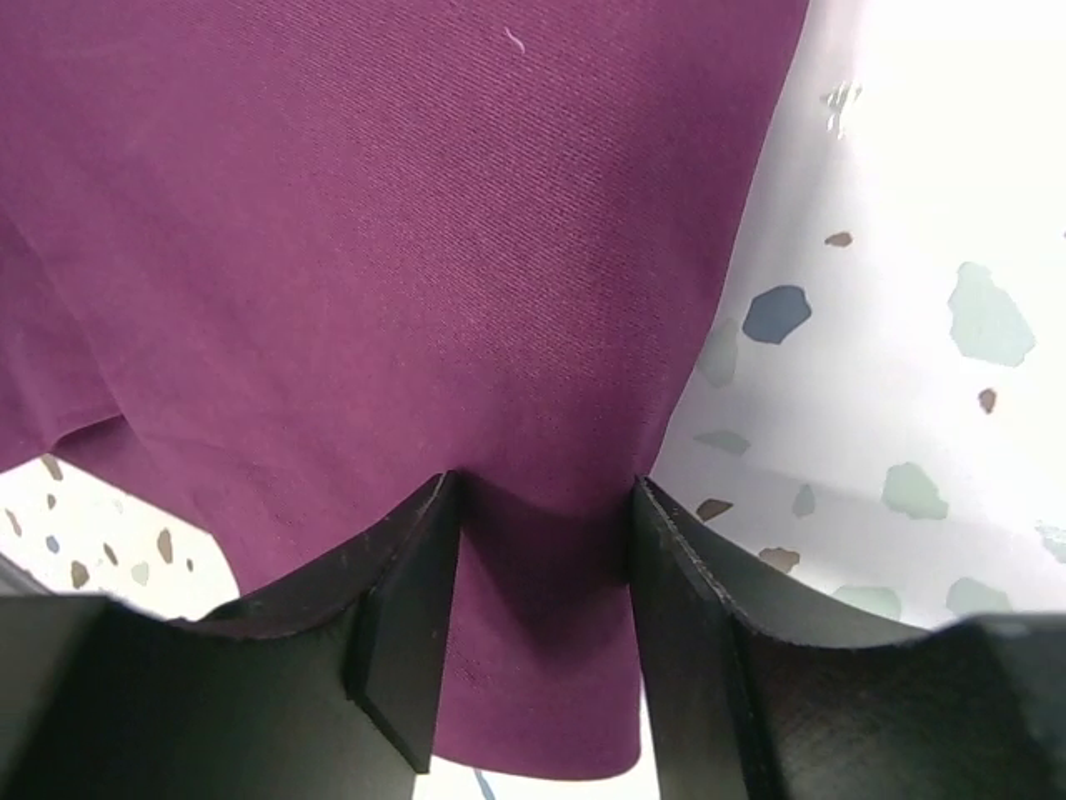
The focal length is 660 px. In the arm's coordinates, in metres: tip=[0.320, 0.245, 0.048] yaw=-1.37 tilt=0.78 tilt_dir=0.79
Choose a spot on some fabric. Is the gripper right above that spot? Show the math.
Fabric: pixel (338, 250)
Going straight down, the gripper lands at: (540, 489)
Gap right in the picture ≈ -0.044 m
Gap up in the picture ≈ 0.053 m
Picture right, in the arm's axes = (cos(yaw), sin(yaw)) = (cos(-1.37), sin(-1.37)) = (0.199, -0.980)
Picture up, in the arm's axes = (-sin(yaw), cos(yaw)) = (0.980, 0.199)
Move = gap right · picture right + gap up · picture up = -0.044 · (0.199, -0.980) + 0.053 · (0.980, 0.199) = (0.043, 0.054) m
Target = tip + move = (0.320, 0.245) + (0.043, 0.054) = (0.363, 0.299) m
Length of the move = √(0.043² + 0.054²) = 0.069 m
Lined up (within 0.02 m)? 0.069 ≥ 0.02, so no
